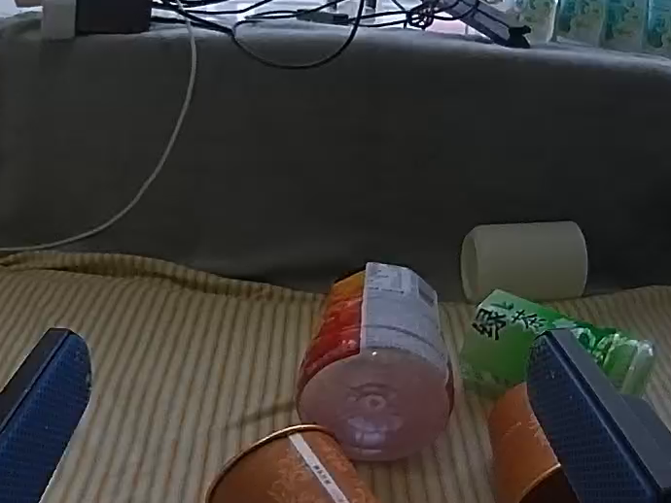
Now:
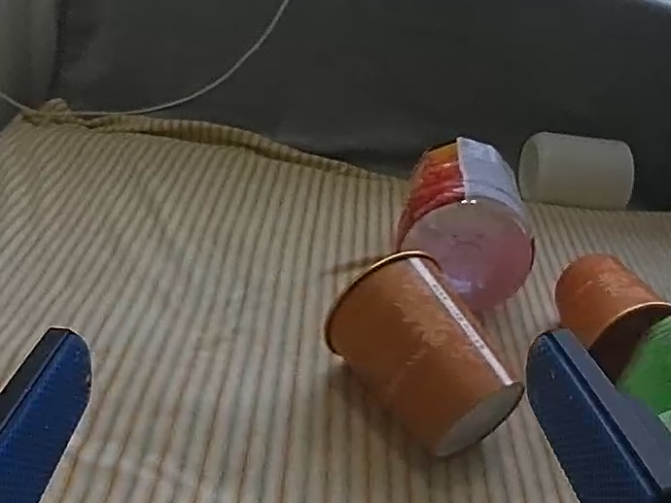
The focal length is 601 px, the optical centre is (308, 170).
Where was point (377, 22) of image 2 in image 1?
[284, 130]
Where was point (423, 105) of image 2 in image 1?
[346, 212]
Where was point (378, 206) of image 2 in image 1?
[297, 337]
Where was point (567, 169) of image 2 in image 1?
[510, 263]
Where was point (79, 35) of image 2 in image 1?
out of view
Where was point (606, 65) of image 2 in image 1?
[546, 141]
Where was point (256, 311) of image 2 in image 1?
[153, 477]
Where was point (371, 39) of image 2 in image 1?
[280, 148]
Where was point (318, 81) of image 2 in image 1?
[229, 199]
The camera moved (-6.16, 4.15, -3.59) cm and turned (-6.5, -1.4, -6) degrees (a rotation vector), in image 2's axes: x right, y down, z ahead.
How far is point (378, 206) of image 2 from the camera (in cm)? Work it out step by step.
Match in image 1: (297, 337)
Lens distortion: small
Without the rotation = (297, 337) rotated by (6.5, 1.4, 6) degrees = (298, 264)
Disparity in x = 298 - 378 = -80 px
Pixels from centre = 298 - 308 = -10 px
Depth = (focal length * move right - pixels from centre * move ahead) / disparity = (601 * (-6.16) - (-10) * (-3.59)) / (-80) = (-3702.16 - 35.9) / (-80) = -3738.06 / (-80) = 46.7 cm
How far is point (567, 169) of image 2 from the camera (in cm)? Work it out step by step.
Match in image 1: (510, 263)
Lens distortion: too large to triangulate
Depth ~ 49.6 cm
